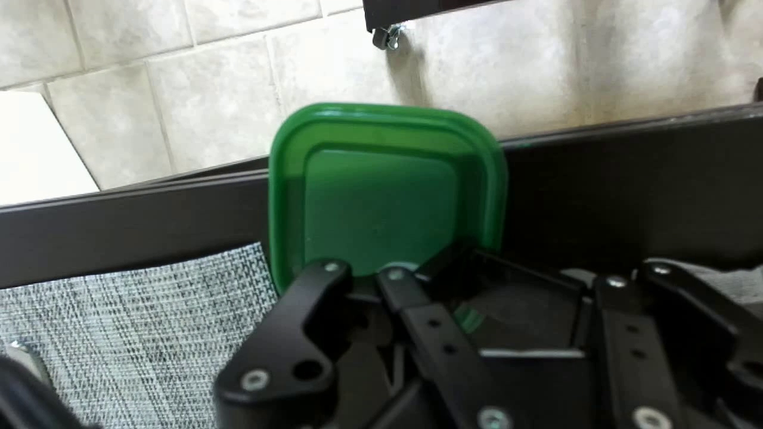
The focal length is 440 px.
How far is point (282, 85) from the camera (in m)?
0.931
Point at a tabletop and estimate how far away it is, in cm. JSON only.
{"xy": [632, 185], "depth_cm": 14.2}
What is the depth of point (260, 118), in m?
0.964
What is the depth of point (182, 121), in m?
1.015
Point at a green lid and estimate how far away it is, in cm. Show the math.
Pixel: (381, 202)
Endpoints: (269, 205), (505, 157)
Size in pixels = √((505 - 269)² + (205 - 157)²) = 241 px
Physical size ≈ 8.5 cm
Depth = focal length × physical size / size in pixels = 440 × 8.5 / 241 = 15.5 cm
